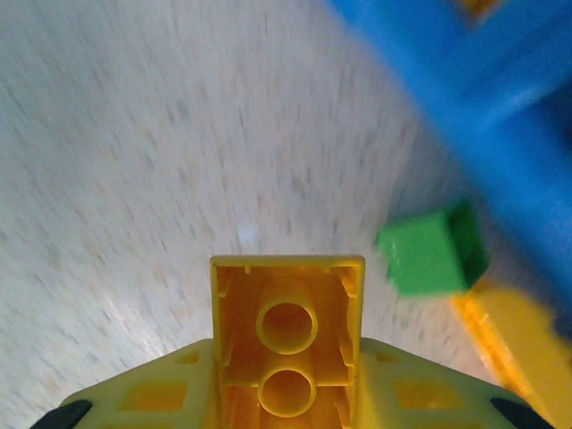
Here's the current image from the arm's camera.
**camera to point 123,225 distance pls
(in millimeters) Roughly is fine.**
Point 123,225 has a depth from the camera of 171 mm.

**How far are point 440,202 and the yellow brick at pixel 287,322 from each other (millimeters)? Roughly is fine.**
The distance separating point 440,202 and the yellow brick at pixel 287,322 is roughly 112 mm.

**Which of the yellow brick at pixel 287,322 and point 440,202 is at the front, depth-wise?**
Comparing the yellow brick at pixel 287,322 with point 440,202, the nearer to the camera is the yellow brick at pixel 287,322.

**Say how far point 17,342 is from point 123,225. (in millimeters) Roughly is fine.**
The direct distance between point 17,342 and point 123,225 works out to 77 mm.

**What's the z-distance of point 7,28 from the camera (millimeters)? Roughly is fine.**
Relative to the camera, point 7,28 sits at a depth of 169 mm.

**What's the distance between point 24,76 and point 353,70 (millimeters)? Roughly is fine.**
Straight-line distance, point 24,76 to point 353,70: 150 mm.

